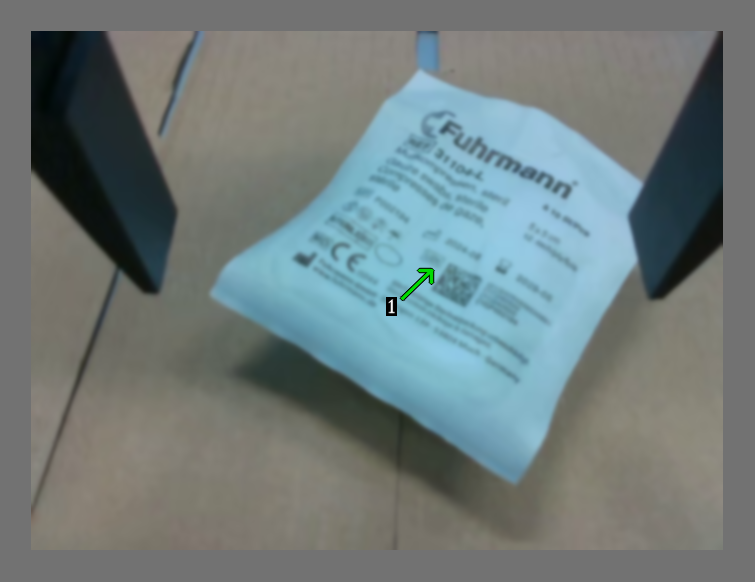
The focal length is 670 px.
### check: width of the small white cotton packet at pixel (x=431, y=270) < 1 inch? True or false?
false

